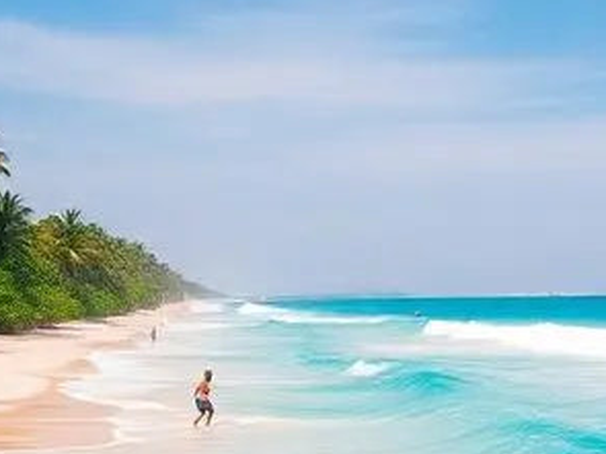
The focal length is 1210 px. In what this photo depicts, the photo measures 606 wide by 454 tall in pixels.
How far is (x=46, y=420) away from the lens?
78.3ft

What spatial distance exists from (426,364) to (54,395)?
55.0 feet

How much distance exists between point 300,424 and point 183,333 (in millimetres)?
56970

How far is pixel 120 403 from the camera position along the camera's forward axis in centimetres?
2810

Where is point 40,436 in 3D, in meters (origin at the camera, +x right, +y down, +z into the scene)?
(-4.29, 3.50, 21.01)

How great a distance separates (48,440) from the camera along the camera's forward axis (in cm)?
2040

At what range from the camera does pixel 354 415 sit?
25.0 metres

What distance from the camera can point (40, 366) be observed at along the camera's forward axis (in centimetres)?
4194

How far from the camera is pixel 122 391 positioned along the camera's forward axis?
32.1 meters

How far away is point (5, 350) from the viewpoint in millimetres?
51598

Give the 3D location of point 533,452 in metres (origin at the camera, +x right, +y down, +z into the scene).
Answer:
(3.30, 3.24, 17.03)

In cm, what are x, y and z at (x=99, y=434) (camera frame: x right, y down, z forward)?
(-339, 355, 2138)

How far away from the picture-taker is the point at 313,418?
80.4 ft

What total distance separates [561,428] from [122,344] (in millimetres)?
45206

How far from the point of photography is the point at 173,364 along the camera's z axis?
4555 centimetres
